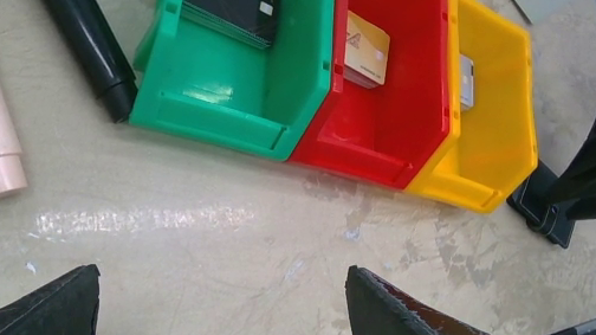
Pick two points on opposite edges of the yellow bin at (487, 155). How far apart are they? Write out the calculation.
Physical size ≈ 18.3 cm
Opposite edges: (465, 208), (504, 19)
Size in the image = √((504 - 465)² + (208 - 19)²) = 193 px
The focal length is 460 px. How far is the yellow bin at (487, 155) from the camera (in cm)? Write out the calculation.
Depth = focal length × physical size / size in the image = 460 × 18.3 / 193 = 43.6 cm
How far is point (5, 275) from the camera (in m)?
0.275
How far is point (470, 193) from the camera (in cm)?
42.7
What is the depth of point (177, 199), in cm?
33.4
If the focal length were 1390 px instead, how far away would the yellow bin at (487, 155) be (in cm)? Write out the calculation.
Depth = focal length × physical size / size in the image = 1390 × 18.3 / 193 = 131.8 cm
